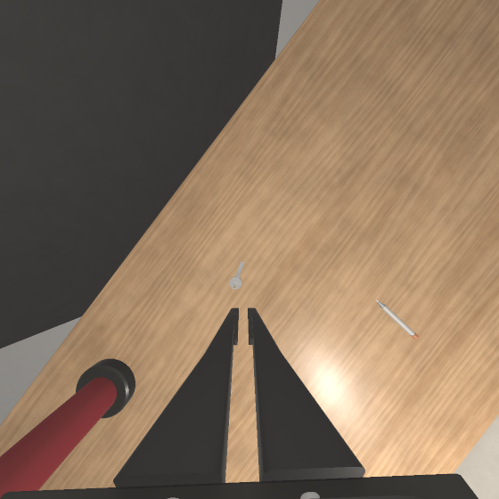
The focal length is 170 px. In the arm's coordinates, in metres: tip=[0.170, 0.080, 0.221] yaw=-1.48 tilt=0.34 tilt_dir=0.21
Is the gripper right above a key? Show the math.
Key: pixel (237, 279)
Going straight down, the gripper lands at: (247, 275)
Offset right in the image ≈ -0.018 m
Offset up in the image ≈ -0.007 m
Image right, in the arm's axes = (cos(yaw), sin(yaw)) = (cos(-1.48), sin(-1.48)) = (0.091, -0.996)
Image up, in the arm's axes = (-sin(yaw), cos(yaw)) = (0.996, 0.091)
Move = offset right × image right + offset up × image up = -0.018 × (0.091, -0.996) + (-0.007) × (0.996, 0.091) = (-0.009, 0.017) m
Goal = tip + move = (0.170, 0.080) + (-0.009, 0.017) = (0.161, 0.097) m
Length of the move = √((-0.009)² + 0.017²) = 0.019 m
Lined up (within 0.02 m)? 0.019 < 0.02, so yes
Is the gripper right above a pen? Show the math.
Pen: pixel (397, 320)
Going straight down, the gripper lands at: (247, 275)
Offset right in the image ≈ 0.256 m
Offset up in the image ≈ -0.076 m
Image right, in the arm's axes = (cos(yaw), sin(yaw)) = (cos(-1.48), sin(-1.48)) = (0.091, -0.996)
Image up, in the arm's axes = (-sin(yaw), cos(yaw)) = (0.996, 0.091)
Move = offset right × image right + offset up × image up = 0.256 × (0.091, -0.996) + (-0.076) × (0.996, 0.091) = (-0.052, -0.262) m
Goal = tip + move = (0.170, 0.080) + (-0.052, -0.262) = (0.118, -0.182) m
Length of the move = √((-0.052)² + (-0.262)²) = 0.267 m
Lined up (within 0.02 m)? 0.267 ≥ 0.02, so no
